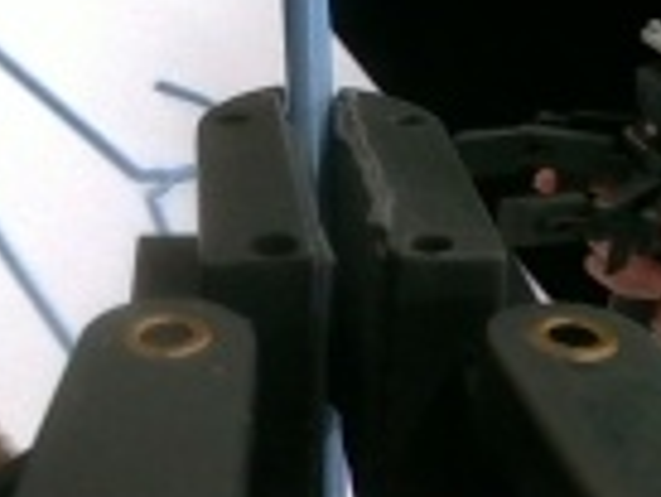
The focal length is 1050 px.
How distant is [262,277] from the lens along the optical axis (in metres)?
0.087

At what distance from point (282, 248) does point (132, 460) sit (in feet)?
0.105

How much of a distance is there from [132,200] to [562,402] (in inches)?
16.85

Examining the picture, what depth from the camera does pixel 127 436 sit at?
0.066 meters

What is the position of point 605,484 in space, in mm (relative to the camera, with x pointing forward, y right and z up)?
(64, 16, -14)

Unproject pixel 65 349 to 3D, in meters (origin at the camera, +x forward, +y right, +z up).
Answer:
(0.405, -0.105, -0.040)

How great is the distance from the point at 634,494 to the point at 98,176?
437 mm

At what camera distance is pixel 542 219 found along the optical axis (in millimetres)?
501

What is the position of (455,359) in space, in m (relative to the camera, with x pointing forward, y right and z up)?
(0.088, 0.010, -0.009)

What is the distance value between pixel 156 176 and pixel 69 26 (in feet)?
0.312

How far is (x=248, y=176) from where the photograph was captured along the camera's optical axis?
10.1 centimetres

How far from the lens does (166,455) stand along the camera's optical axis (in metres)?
0.064

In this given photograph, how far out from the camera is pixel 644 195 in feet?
1.698

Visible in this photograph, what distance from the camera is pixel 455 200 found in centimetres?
9.5

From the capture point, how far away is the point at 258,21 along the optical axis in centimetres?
67.7

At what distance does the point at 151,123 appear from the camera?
532 millimetres
